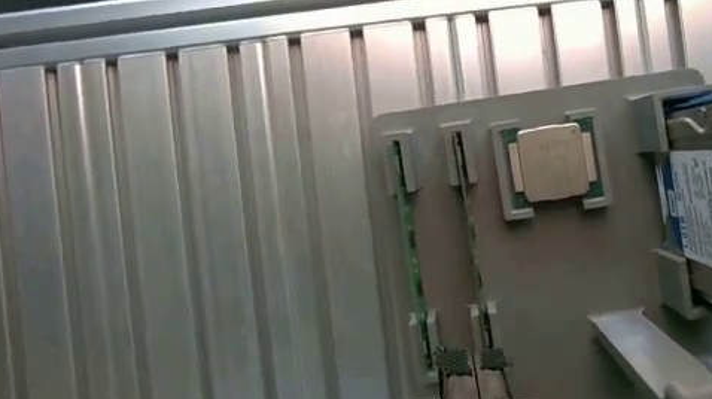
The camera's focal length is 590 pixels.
How broad is the square silver processor chip @ [551, 157]? (in inches) Format: JSON Answer: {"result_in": 1.9}
